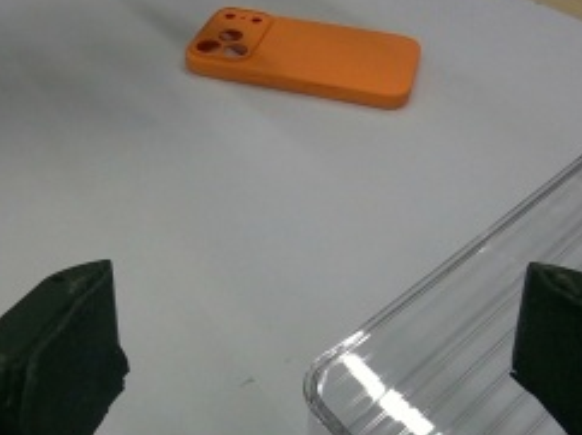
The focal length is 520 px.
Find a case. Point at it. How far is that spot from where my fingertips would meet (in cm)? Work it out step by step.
Where the fingertips would meet: at (311, 296), depth ~ 11.2 cm
Case: at (316, 54), depth ~ 34.4 cm
Ahead = object depth - fingertip depth = 34.4 - 11.2 = 23.2 cm
Right of the fingertips ~ 2.2 cm
Down from the fingertips ~ -14.3 cm
Distance = sqrt(ahead**2 + right**2 + down**2) = sqrt(23.2**2 + 2.2**2 + (-14.3)**2) = 27.3 cm
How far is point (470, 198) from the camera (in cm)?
27.7
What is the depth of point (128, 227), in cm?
26.4
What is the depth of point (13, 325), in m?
0.07
